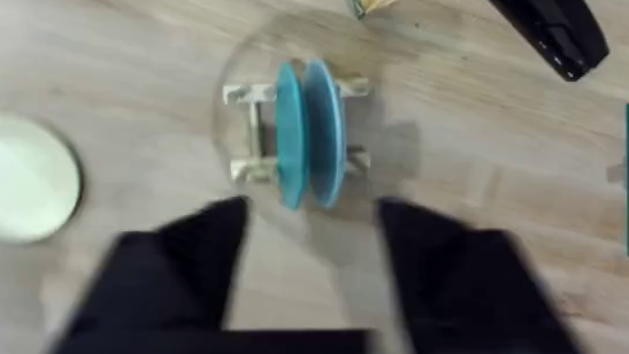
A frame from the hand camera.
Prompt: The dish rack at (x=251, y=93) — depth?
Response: 37.2 cm.

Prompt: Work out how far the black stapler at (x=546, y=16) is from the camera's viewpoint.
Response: 35.1 cm.

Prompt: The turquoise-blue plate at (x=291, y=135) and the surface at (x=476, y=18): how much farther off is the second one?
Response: 7.5 cm.

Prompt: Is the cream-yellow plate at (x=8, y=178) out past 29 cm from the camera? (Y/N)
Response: Y.

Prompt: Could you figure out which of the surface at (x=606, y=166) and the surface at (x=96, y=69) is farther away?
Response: The surface at (x=606, y=166).

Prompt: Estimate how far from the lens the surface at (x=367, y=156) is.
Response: 39.6 cm.

